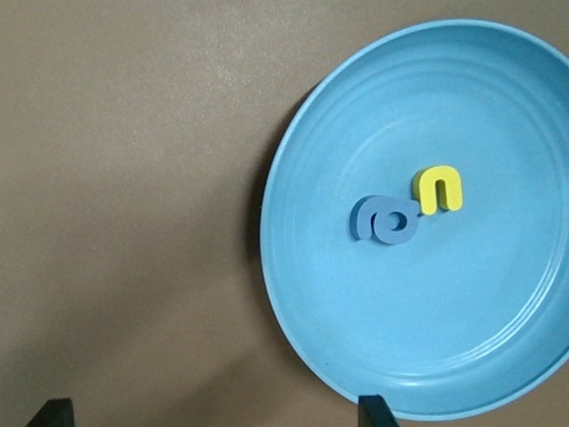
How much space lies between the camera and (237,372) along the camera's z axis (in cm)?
24.7

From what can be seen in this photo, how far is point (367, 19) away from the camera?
0.247 m

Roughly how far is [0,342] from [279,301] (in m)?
0.135

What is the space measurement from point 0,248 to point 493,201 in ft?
0.825

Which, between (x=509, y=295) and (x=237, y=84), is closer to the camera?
(x=237, y=84)

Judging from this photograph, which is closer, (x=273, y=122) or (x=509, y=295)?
(x=273, y=122)

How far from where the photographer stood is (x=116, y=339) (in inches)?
9.08

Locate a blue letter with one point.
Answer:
(386,220)

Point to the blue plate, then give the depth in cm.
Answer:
(496, 340), 27.2 cm

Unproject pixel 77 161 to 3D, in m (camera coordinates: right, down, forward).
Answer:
(-0.097, -0.025, 0.219)

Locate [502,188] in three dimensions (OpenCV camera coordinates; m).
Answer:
(0.117, -0.013, 0.269)

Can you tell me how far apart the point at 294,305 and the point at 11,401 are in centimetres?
14.5

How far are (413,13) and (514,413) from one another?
0.236 meters

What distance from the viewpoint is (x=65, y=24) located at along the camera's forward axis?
213 millimetres

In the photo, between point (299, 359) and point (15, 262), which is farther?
point (299, 359)

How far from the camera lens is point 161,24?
0.223 m

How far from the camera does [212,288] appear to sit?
240 mm

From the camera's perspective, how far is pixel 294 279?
23.7 cm

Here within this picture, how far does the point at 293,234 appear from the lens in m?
0.237
